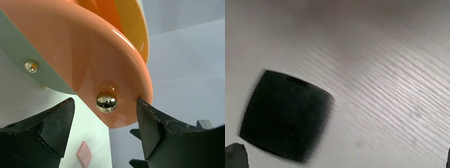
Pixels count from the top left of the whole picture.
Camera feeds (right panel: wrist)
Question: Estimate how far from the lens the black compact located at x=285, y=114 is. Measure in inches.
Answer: Roughly 12.7 inches

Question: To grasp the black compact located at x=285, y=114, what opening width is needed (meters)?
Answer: Roughly 0.069 meters

